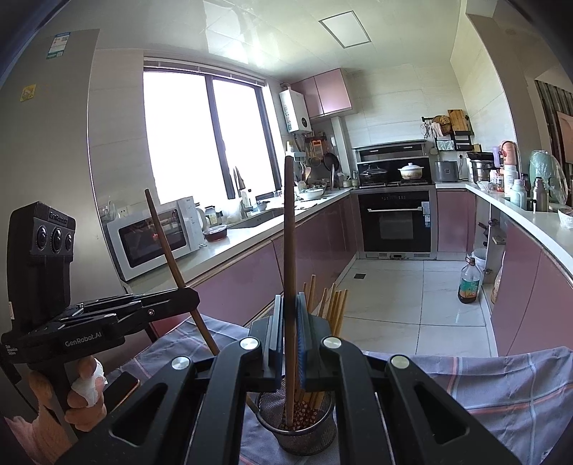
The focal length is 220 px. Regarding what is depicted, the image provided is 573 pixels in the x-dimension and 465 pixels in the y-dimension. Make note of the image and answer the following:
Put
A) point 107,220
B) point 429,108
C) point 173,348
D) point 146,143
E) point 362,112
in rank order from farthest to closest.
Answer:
point 362,112 > point 429,108 > point 146,143 > point 107,220 > point 173,348

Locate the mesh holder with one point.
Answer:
[297,426]

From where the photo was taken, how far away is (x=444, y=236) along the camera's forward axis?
180.4cm

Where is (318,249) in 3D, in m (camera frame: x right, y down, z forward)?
(0.225, 0.013, 1.620)

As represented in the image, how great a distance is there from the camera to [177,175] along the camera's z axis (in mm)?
1366

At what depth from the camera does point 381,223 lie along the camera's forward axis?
7.054 ft

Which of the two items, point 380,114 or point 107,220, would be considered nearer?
point 107,220

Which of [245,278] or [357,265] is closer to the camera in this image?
[245,278]

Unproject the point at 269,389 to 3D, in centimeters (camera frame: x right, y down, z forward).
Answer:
(-0.6, 5.0, 6.6)

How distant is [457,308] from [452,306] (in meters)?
0.05

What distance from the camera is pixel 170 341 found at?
46.3 cm

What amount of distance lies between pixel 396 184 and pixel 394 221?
396 mm

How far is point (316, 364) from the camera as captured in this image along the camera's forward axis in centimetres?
7.2

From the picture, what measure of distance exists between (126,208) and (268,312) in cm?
97.5

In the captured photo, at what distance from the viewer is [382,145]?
2.21 meters

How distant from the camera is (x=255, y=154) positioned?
6.884 ft

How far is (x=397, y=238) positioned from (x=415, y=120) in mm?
1457

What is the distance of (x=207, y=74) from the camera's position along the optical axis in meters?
1.41
